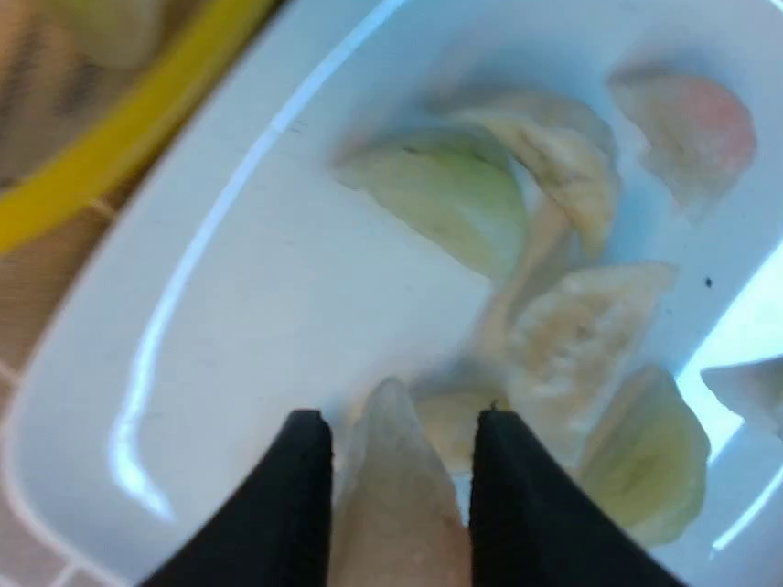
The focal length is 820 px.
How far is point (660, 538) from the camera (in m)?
0.23
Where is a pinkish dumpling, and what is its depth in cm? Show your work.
Position in the image: (692, 117)
Edges: (641, 75), (735, 182)
Size in pixels = √((735 - 641)² + (182 - 75)²) = 142 px
Physical size ≈ 4.0 cm
Depth = focal length · physical size / size in pixels = 820 · 4.0 / 142 = 23.1 cm
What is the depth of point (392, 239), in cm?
22.2
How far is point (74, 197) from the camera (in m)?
0.15
